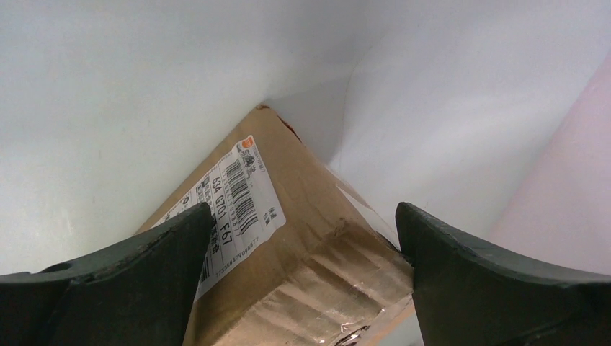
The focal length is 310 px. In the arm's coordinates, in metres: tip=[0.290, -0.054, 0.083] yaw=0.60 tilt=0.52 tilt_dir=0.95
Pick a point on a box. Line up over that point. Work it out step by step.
Box: pixel (306, 279)
Going straight down, the gripper lands at: (302, 210)
Gap right in the image ≈ -0.020 m
Gap up in the image ≈ 0.017 m (as if seen from straight overhead; perspective puts the point's pixel below the landing spot)
Image right, in the arm's axes = (cos(yaw), sin(yaw)) = (cos(0.60), sin(0.60)) = (0.825, 0.565)
Image up, in the arm's axes = (-sin(yaw), cos(yaw)) = (-0.565, 0.825)
Move = gap right × image right + gap up × image up = -0.020 × (0.825, 0.565) + 0.017 × (-0.565, 0.825) = (-0.026, 0.003) m
Goal = tip + move = (0.290, -0.054) + (-0.026, 0.003) = (0.264, -0.051) m
Distance to move = √((-0.026)² + 0.003²) = 0.026 m
Already lined up (within 0.02 m)? 0.026 ≥ 0.02, so no
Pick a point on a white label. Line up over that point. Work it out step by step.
White label: pixel (234, 187)
Going straight down, the gripper lands at: (302, 210)
Gap right in the image ≈ -0.025 m
Gap up in the image ≈ 0.008 m
Image right, in the arm's axes = (cos(yaw), sin(yaw)) = (cos(0.60), sin(0.60)) = (0.825, 0.565)
Image up, in the arm's axes = (-sin(yaw), cos(yaw)) = (-0.565, 0.825)
Move = gap right × image right + gap up × image up = -0.025 × (0.825, 0.565) + 0.008 × (-0.565, 0.825) = (-0.025, -0.008) m
Goal = tip + move = (0.290, -0.054) + (-0.025, -0.008) = (0.265, -0.062) m
Distance to move = √((-0.025)² + (-0.008)²) = 0.026 m
Already lined up (within 0.02 m)? 0.026 ≥ 0.02, so no
